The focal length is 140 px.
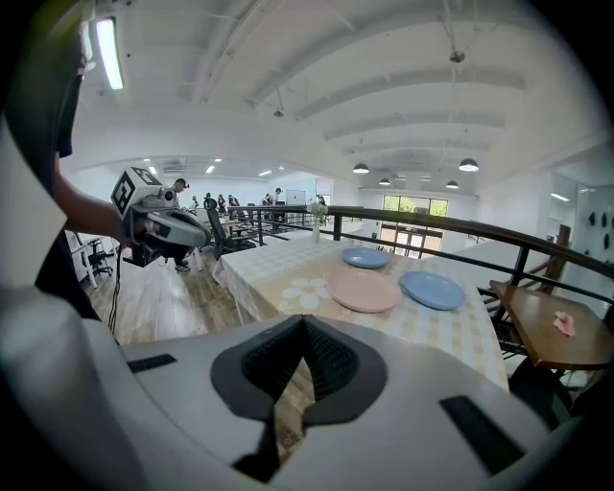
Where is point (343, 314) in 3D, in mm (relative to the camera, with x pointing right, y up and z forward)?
(105, -193, 373)

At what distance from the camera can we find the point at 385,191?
18.779 feet

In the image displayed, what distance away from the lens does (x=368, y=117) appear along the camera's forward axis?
9.533 ft

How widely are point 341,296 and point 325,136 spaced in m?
5.519

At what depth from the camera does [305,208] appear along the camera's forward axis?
1.444m

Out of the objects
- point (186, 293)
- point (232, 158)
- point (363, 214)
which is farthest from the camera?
point (232, 158)

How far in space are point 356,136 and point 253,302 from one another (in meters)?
5.276

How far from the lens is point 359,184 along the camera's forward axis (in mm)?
6272

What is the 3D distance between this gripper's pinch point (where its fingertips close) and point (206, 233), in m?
0.192

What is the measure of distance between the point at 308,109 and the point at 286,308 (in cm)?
447.4

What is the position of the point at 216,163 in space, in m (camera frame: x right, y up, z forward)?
(-3.211, 2.906, 4.310)

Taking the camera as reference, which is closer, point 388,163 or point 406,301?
point 406,301

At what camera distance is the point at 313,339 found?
3.69 inches

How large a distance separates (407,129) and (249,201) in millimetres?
5744

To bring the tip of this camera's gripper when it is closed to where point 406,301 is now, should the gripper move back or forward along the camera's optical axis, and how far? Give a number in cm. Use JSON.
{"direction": "forward", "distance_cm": 29.5}

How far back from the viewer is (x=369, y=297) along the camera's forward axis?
43.3 centimetres

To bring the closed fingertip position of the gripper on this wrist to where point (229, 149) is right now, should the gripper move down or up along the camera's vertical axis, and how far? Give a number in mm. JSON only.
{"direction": "up", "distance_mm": 2525}

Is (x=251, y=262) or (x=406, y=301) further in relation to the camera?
(x=251, y=262)

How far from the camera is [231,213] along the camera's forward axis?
9.842ft

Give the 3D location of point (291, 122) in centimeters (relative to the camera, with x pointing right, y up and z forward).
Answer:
(-43.5, 358.3, 349.1)

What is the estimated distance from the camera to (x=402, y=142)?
11.276 ft

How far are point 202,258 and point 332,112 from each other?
4776mm

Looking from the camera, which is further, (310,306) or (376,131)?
(376,131)

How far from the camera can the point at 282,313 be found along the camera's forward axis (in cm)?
37.7

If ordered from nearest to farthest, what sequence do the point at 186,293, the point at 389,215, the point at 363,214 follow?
the point at 389,215 → the point at 363,214 → the point at 186,293

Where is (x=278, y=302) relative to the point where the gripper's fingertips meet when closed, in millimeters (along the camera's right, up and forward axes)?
(-76, -123, 310)

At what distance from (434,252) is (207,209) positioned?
2171 mm
